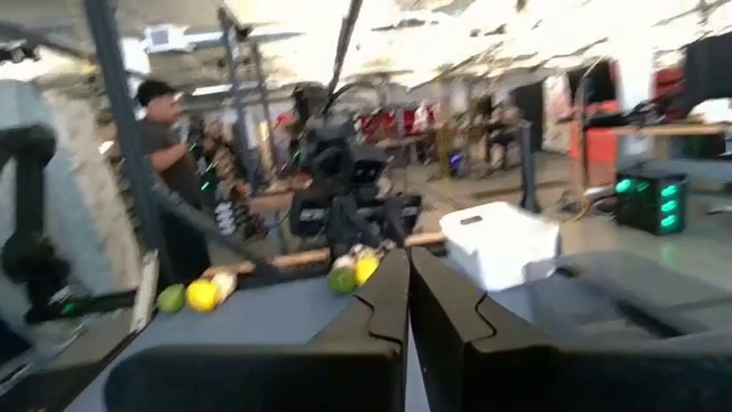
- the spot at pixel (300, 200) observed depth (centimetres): 46
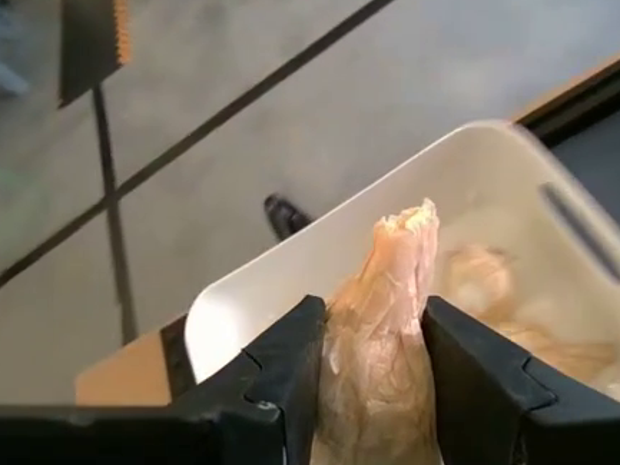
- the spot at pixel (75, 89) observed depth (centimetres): 251
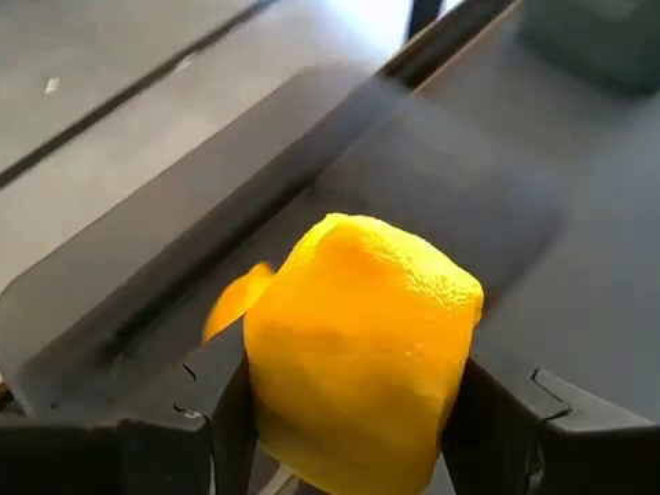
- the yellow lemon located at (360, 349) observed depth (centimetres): 7
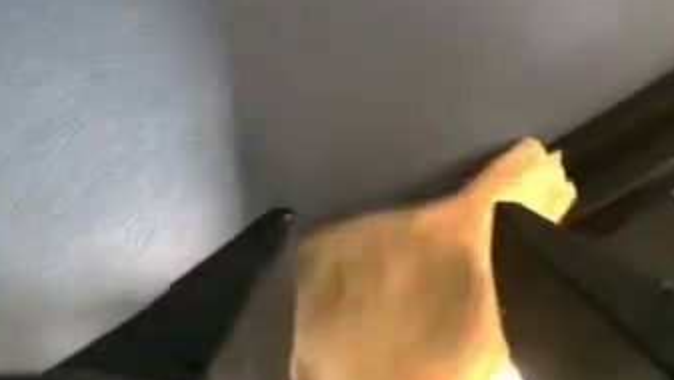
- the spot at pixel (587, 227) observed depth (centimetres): 15
